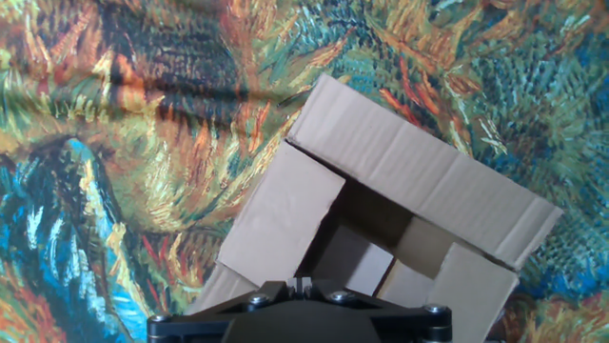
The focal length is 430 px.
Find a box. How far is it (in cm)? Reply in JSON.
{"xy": [422, 233], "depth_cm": 45.3}
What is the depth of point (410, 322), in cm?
11.6
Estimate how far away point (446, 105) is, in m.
0.458
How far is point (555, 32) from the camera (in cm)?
45.6
